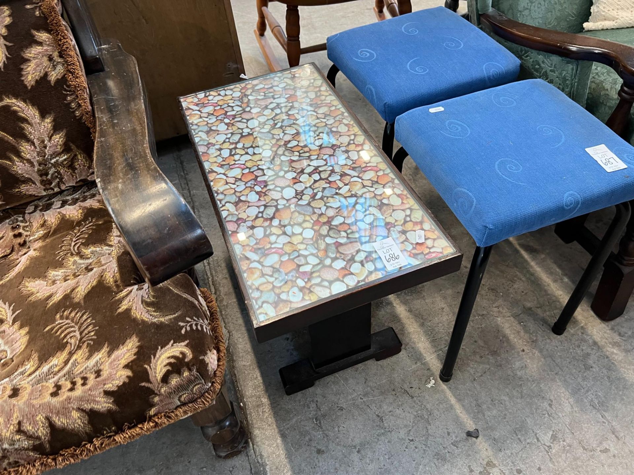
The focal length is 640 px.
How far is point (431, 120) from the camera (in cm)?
133.9
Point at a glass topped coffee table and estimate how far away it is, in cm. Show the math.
Location: (312, 216)
Endpoints: (243, 81), (380, 358)
Apparent size = √((380 - 243)² + (358 - 81)²) = 309 px
Actual size ≈ 60.7 cm
Depth = focal length × actual size / apparent size = 640 × 60.7 / 309 = 125.7 cm
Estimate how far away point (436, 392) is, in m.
1.42
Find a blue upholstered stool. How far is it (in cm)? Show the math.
Location: (418, 62)
Endpoints: (328, 71), (516, 58)
Apparent size = √((516 - 328)² + (71 - 58)²) = 188 px
Actual size ≈ 46.0 cm
Depth = focal length × actual size / apparent size = 640 × 46.0 / 188 = 156.6 cm
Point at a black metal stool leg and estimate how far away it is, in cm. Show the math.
Location: (465, 310)
Endpoints: (443, 381), (485, 247)
Apparent size = √((485 - 443)² + (381 - 247)²) = 140 px
Actual size ≈ 27.9 cm
Depth = focal length × actual size / apparent size = 640 × 27.9 / 140 = 127.5 cm
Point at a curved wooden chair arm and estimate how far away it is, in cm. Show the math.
Location: (139, 174)
Endpoints: (99, 47), (171, 275)
Apparent size = √((171 - 99)² + (275 - 47)²) = 239 px
Actual size ≈ 38.4 cm
Depth = focal length × actual size / apparent size = 640 × 38.4 / 239 = 102.8 cm
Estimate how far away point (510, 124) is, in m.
1.31
